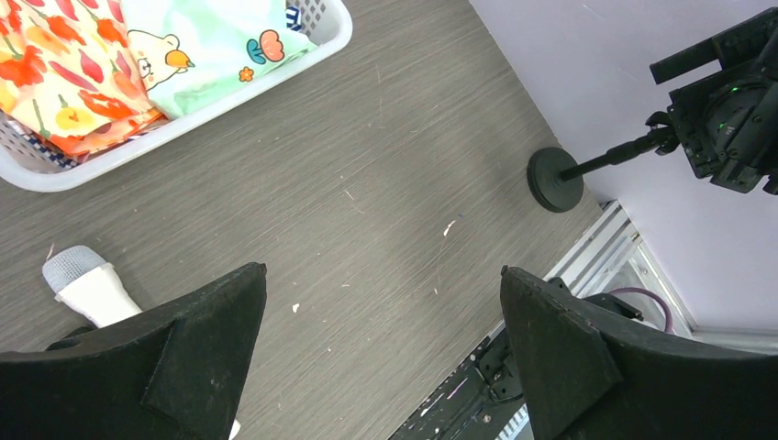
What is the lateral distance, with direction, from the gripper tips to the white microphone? 0.263 metres to the left to line up with the white microphone.
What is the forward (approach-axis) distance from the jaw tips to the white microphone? Estimated 0.098 metres.
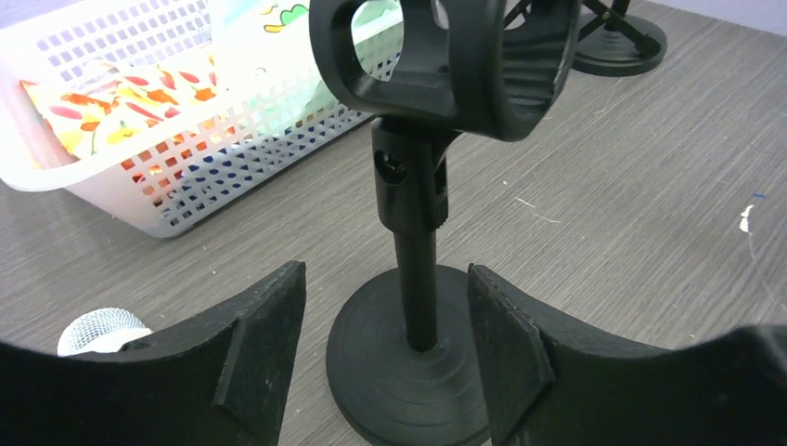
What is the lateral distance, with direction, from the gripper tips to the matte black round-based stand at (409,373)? 0.011 metres to the right to line up with the matte black round-based stand at (409,373).
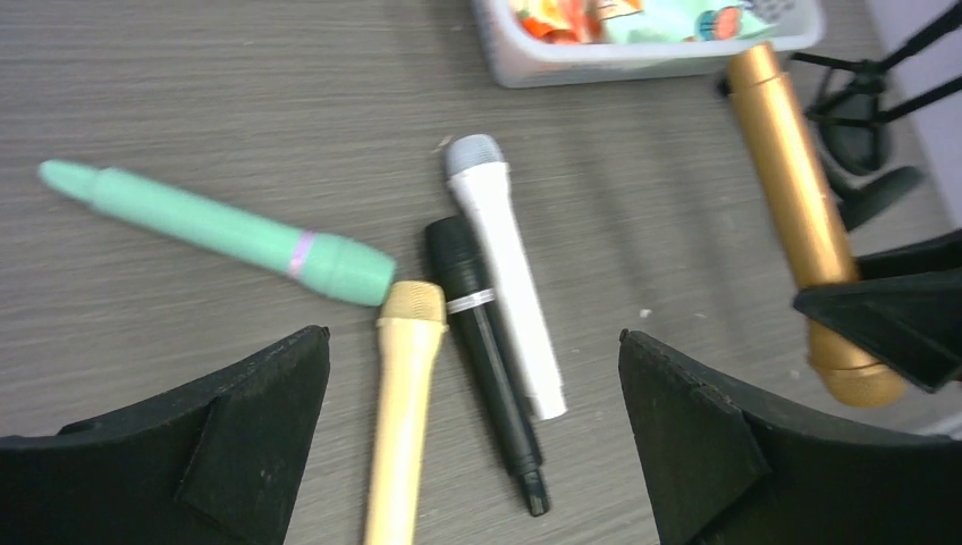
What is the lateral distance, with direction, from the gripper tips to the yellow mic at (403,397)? 0.051 metres to the left to line up with the yellow mic at (403,397).
